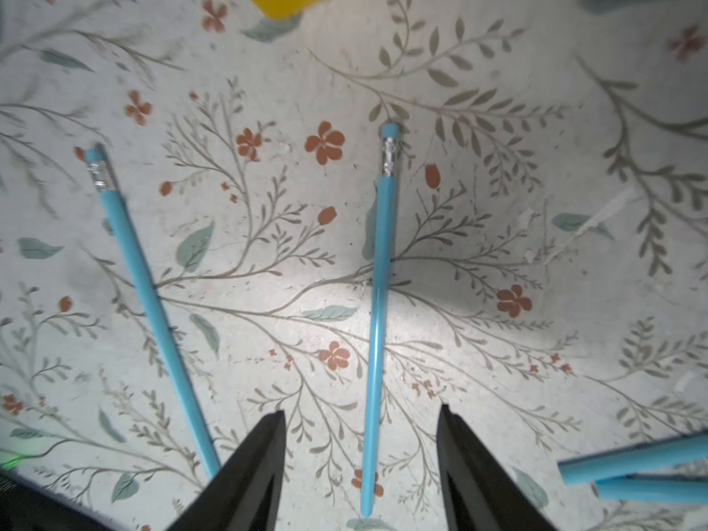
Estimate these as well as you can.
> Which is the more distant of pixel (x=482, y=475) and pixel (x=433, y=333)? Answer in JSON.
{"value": "pixel (x=433, y=333)"}
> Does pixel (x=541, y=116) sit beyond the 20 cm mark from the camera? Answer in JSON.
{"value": false}
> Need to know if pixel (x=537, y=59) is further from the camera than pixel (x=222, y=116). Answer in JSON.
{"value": false}
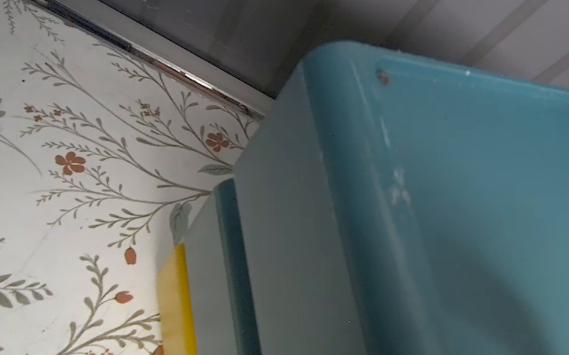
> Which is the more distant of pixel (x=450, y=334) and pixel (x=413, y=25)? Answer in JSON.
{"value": "pixel (x=413, y=25)"}
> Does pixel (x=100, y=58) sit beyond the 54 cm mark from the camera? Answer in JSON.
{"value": false}
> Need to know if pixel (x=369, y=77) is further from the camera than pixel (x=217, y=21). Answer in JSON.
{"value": false}
